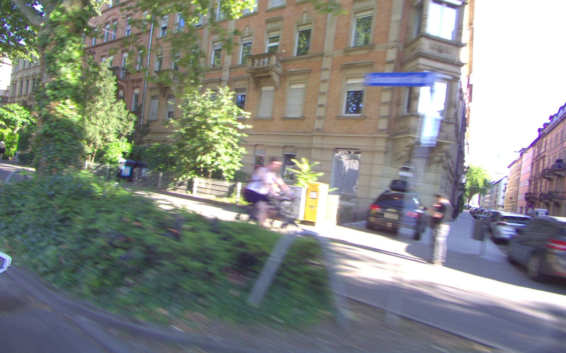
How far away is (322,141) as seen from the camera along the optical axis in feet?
53.0

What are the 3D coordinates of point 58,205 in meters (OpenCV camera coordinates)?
(-3.34, 0.30, 4.30)

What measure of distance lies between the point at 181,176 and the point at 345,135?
8.45 meters

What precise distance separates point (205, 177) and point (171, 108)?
41.7ft

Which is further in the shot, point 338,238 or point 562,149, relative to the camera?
point 562,149

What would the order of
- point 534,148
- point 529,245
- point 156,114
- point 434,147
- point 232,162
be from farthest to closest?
point 534,148
point 156,114
point 434,147
point 232,162
point 529,245

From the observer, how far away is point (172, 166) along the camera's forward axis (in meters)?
15.0

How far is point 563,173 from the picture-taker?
38068 mm

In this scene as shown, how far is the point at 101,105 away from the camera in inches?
782

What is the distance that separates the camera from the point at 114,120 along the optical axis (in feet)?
68.8

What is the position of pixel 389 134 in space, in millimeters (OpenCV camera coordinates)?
(5107, -2318, 14145)

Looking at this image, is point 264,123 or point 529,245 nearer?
point 529,245

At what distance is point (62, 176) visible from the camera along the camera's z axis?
5.32 m

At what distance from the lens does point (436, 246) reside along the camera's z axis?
646 cm

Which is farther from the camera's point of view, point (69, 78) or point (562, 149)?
point (562, 149)

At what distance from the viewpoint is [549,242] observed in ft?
19.6

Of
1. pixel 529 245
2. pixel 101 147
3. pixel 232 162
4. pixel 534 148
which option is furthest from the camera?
pixel 534 148

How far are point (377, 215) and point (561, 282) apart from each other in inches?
180

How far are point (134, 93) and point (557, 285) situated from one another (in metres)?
30.3

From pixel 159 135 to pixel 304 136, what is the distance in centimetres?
1383

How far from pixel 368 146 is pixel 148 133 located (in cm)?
1662

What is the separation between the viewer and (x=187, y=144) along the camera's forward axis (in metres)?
13.1

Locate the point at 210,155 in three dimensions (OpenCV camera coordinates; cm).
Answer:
(-319, -122, 1250)
